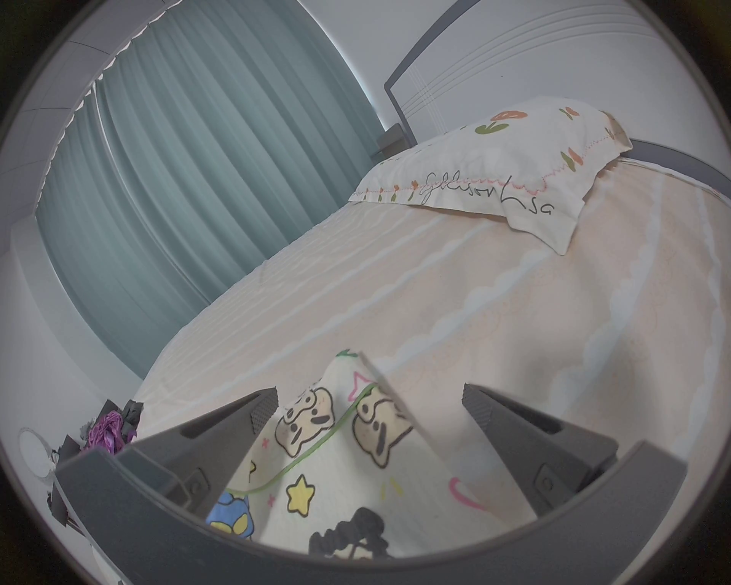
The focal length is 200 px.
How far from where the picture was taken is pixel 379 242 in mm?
292

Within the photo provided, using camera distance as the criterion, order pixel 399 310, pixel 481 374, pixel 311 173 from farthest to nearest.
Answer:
pixel 311 173
pixel 399 310
pixel 481 374

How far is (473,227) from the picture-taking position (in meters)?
0.191

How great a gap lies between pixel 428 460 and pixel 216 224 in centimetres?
144.9

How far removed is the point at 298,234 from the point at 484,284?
4.073 feet

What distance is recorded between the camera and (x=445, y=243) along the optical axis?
19.8 cm

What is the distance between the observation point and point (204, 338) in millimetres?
455

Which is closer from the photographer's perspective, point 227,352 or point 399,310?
point 399,310

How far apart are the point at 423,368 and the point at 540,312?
76mm

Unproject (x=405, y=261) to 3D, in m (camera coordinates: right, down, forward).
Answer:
(0.044, -0.035, 0.212)

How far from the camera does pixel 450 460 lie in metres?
0.061

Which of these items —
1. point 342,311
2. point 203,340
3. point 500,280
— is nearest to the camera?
point 500,280

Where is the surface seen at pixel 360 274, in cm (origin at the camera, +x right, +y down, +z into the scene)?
(-0.6, -2.4, 24.4)

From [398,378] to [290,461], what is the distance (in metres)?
0.080

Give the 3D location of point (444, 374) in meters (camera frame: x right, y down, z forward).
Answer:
(0.042, 0.044, 0.097)

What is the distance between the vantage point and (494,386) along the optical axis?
0.078 metres

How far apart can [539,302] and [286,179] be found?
1.297 metres

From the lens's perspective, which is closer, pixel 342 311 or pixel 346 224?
pixel 342 311

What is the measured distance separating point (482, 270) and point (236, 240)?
1.367 meters

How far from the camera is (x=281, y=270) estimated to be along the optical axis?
521mm

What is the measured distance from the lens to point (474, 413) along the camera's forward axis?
2.81 inches

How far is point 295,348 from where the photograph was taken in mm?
193
